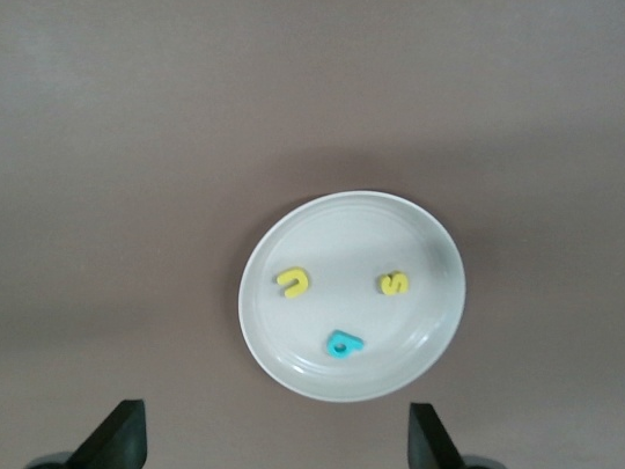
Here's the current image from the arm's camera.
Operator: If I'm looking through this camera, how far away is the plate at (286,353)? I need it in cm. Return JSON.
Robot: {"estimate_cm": 41.1}
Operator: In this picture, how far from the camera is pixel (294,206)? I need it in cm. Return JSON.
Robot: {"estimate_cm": 38.2}
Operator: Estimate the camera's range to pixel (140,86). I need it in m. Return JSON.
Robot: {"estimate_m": 0.343}
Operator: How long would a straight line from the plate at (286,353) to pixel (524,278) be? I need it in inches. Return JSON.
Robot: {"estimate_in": 9.3}
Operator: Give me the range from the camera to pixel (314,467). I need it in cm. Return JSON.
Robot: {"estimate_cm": 46.4}
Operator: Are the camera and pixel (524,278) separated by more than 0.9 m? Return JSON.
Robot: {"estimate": false}
